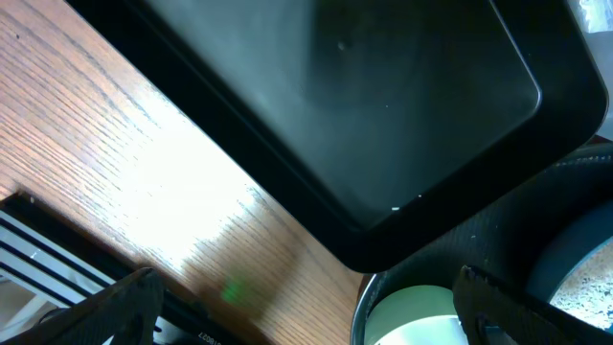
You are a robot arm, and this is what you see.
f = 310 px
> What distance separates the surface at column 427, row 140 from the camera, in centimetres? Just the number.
22.5
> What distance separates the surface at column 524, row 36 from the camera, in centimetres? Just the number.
19.1
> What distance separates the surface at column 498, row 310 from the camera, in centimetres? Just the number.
7.5
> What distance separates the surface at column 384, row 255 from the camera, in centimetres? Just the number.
23.2
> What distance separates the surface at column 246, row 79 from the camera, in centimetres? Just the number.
20.7
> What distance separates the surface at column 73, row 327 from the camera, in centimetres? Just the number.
6.1
